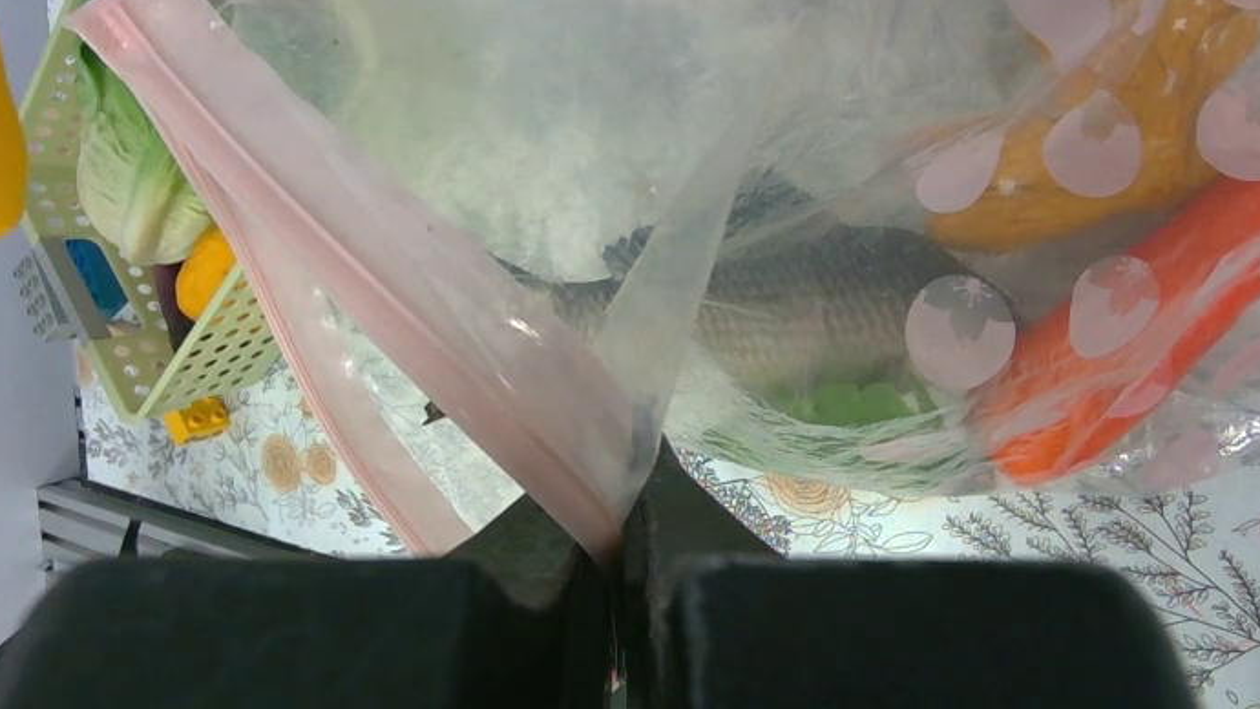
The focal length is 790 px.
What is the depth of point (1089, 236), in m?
0.252
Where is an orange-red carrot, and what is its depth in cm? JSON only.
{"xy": [1239, 214], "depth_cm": 23.0}
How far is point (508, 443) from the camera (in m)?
0.101
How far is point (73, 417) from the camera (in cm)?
69.8
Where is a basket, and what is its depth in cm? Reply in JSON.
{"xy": [152, 397], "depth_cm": 45.1}
